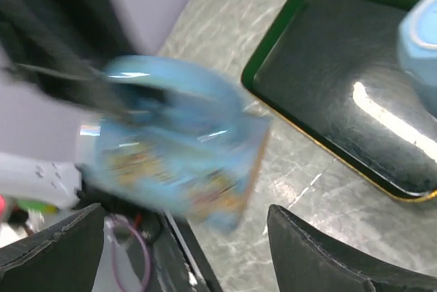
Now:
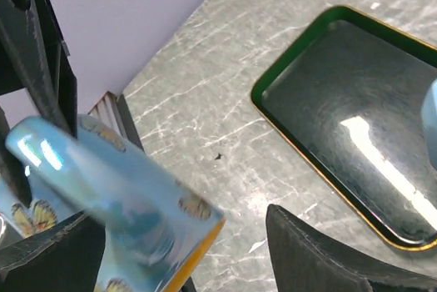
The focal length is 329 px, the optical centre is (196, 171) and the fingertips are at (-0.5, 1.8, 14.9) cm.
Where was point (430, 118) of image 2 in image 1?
[405, 60]
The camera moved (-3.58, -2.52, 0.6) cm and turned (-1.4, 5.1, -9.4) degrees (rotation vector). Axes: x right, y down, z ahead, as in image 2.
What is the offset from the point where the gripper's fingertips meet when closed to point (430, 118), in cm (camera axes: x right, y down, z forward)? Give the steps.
In image 1: (405, 60)
Lens distortion: small
Corrected for the turn = (405, 60) rotated by (1.4, -5.1, 9.4) degrees = (382, 89)
Shift in x = 382 - 430 = -48 px
Pixels from centre = 382 - 196 = 186 px
Depth = (focal length * move right - pixels from centre * move ahead) / shift = (329 * (-3.58) - 186 * 0.6) / (-48) = (-1177.82 - 111.6) / (-48) = -1289.42 / (-48) = 26.9 cm
Right of the camera ≈ 19.4 cm
Down from the camera ≈ -4.4 cm
Offset = (right, down, depth) - fingertips = (19.4, -4.4, 26.9) - (-0.5, 1.8, 14.9) = (19.9, -6.2, 12.0) cm
Between the fingers? no
